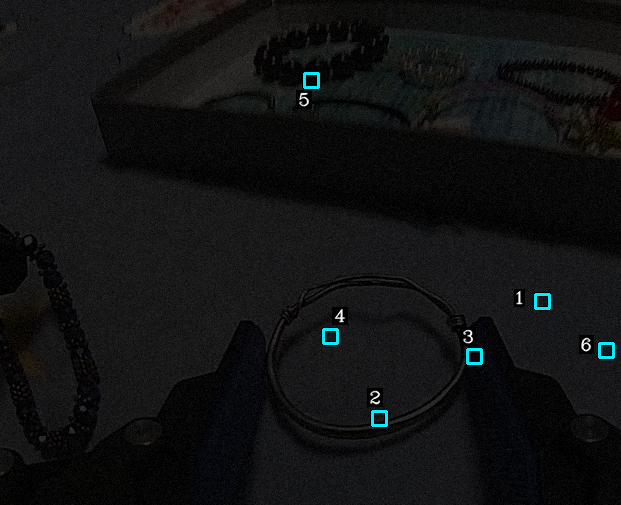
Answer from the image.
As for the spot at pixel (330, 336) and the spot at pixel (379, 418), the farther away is the spot at pixel (330, 336).
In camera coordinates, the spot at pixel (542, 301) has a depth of 14.3 centimetres.
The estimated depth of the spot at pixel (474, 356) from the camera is 11.2 centimetres.
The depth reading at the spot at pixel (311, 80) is 28.0 centimetres.
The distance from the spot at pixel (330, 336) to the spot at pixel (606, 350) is 7.9 centimetres.
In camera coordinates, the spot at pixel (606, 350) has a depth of 12.4 centimetres.
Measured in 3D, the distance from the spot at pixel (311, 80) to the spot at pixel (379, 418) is 21.1 centimetres.
